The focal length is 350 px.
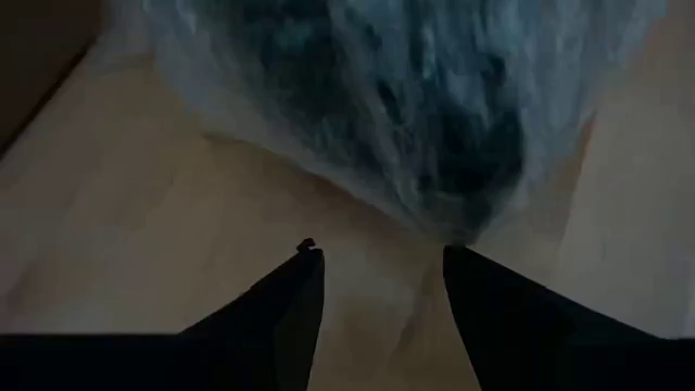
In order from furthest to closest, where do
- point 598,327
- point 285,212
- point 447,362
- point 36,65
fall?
point 36,65 → point 285,212 → point 447,362 → point 598,327

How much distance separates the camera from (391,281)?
14.2 cm

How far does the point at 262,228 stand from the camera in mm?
158

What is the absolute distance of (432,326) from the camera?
0.437 ft

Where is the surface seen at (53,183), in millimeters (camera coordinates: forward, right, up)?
(183, -156, 8)

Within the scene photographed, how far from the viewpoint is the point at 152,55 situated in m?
0.209

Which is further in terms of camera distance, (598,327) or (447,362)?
(447,362)

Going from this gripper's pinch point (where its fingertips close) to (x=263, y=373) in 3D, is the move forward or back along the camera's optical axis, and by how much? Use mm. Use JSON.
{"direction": "back", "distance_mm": 55}

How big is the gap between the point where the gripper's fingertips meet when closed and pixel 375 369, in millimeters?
49

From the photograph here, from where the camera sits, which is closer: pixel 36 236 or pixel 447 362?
pixel 447 362

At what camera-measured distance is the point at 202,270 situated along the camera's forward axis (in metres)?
0.154

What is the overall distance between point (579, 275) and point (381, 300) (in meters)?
0.076

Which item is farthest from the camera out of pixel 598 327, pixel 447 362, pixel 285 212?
pixel 285 212

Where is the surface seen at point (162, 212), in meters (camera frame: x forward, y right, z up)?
(0.168, -0.090, -0.006)

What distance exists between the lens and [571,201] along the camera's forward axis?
0.471 ft

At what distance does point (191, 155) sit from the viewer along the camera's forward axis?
17.9cm

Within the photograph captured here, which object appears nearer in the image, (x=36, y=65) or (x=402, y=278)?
(x=402, y=278)

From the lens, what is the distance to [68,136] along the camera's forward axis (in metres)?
0.194

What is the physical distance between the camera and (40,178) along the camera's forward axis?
0.185 metres

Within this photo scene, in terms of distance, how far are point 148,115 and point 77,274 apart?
8.8 centimetres

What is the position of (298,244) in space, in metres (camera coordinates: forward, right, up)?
(0.153, -0.023, -0.020)

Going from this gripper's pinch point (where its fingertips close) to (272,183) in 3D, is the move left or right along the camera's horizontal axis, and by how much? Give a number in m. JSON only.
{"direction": "left", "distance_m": 0.047}

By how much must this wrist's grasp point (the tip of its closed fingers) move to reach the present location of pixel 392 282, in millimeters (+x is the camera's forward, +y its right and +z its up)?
(32, 7, -15)

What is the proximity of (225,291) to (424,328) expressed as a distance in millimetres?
83

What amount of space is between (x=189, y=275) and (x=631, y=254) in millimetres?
180

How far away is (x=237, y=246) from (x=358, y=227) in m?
0.055

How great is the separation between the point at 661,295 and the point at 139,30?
29.7cm
